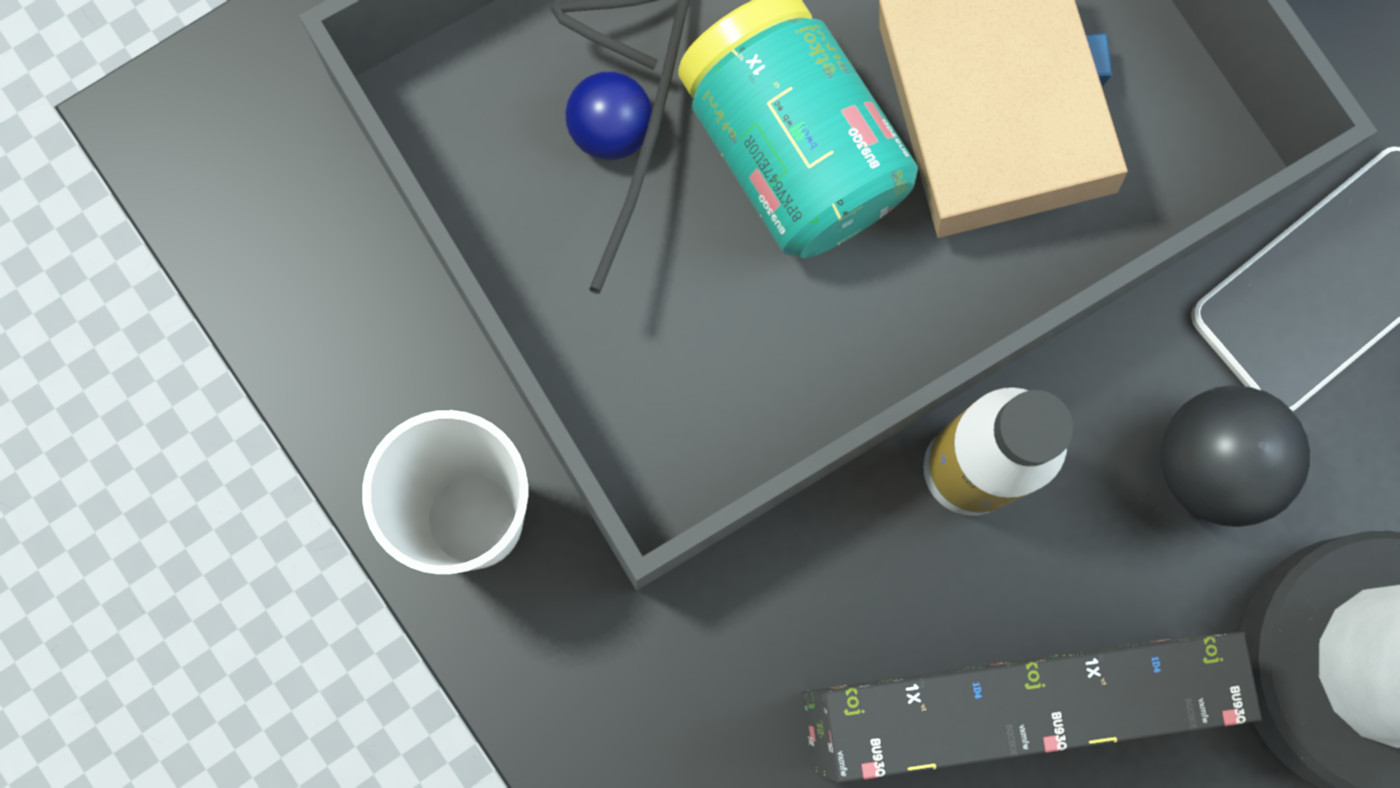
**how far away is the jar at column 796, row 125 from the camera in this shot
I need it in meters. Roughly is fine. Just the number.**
0.72

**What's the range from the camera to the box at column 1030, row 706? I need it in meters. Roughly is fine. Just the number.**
0.66

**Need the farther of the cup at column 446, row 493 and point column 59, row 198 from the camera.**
point column 59, row 198

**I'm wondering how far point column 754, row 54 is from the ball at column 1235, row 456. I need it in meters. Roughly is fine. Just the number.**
0.28

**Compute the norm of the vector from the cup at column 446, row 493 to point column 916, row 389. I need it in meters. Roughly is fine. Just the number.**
0.23

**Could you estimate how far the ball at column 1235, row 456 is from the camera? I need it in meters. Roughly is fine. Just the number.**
0.71

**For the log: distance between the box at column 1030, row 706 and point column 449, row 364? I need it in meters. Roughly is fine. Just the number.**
0.32

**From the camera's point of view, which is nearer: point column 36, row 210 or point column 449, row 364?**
point column 449, row 364

